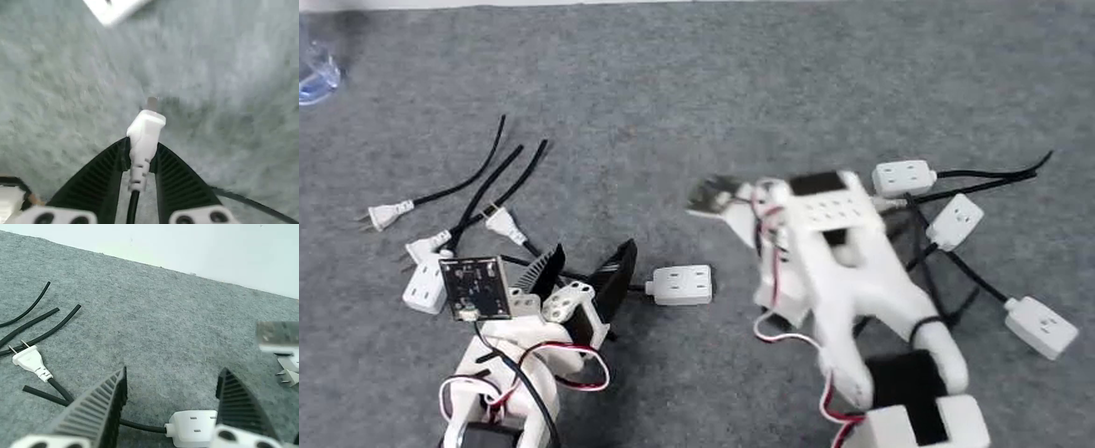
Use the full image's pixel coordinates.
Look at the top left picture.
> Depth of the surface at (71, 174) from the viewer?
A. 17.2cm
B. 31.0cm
A. 17.2cm
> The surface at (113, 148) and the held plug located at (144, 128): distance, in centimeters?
2.0cm
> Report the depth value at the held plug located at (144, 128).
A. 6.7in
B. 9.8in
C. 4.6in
C. 4.6in
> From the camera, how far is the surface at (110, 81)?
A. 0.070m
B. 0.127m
B. 0.127m
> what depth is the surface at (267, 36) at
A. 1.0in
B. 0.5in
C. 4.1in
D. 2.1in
C. 4.1in
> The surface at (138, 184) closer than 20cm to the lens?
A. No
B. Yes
B. Yes
